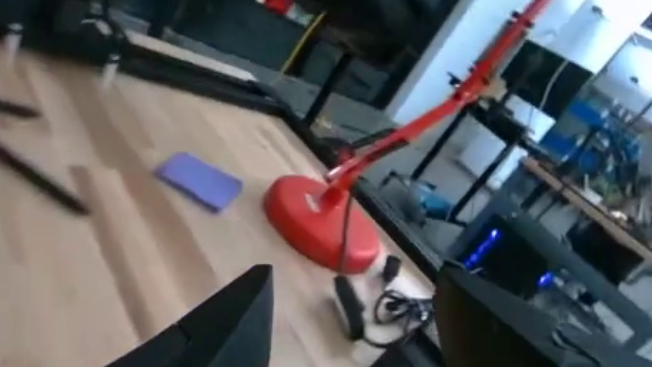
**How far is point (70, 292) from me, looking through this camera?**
28.4 cm.

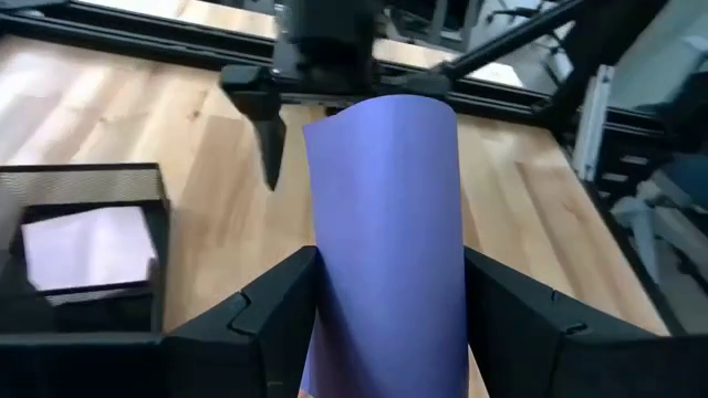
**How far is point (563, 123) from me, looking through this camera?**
53.3 cm.

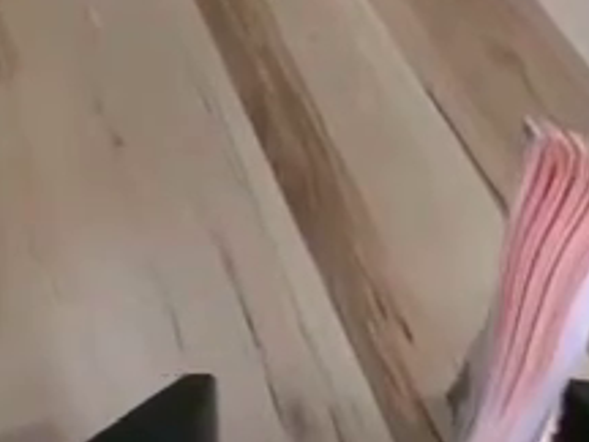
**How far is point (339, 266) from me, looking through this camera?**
18.7 cm.

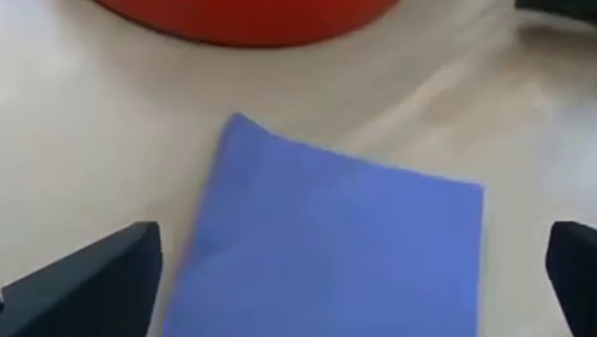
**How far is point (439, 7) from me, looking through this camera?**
19.7 cm.

